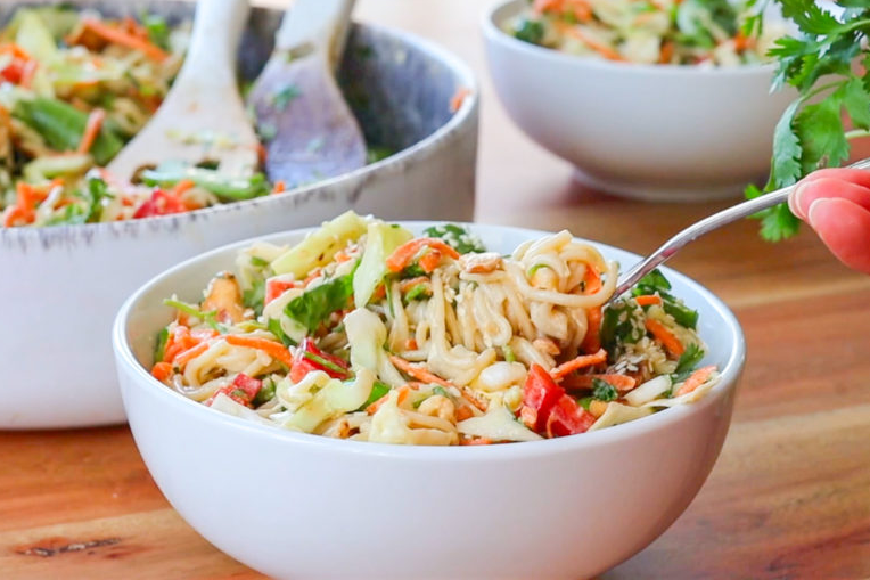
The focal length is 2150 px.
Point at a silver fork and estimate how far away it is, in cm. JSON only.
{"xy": [732, 217], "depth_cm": 60.0}
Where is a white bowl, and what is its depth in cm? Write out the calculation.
Pixel: (638, 116)
Endpoints: (491, 74), (771, 154)
Span in pixels = sqrt((771 - 491)^2 + (154 - 74)^2) = 291 px
Physical span: about 12.0 cm
Distance from the camera = focal length * physical span / span in pixels = 2150 * 12.0 / 291 = 88.7 cm
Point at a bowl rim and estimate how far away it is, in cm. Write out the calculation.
Pixel: (392, 449)
Endpoints: (116, 365), (732, 389)
Span in pixels = sqrt((732 - 116)^2 + (389 - 365)^2) = 616 px
Physical span: about 16.2 cm
Distance from the camera = focal length * physical span / span in pixels = 2150 * 16.2 / 616 = 56.5 cm
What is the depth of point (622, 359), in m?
0.624
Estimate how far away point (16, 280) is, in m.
0.669
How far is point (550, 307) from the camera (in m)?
0.615
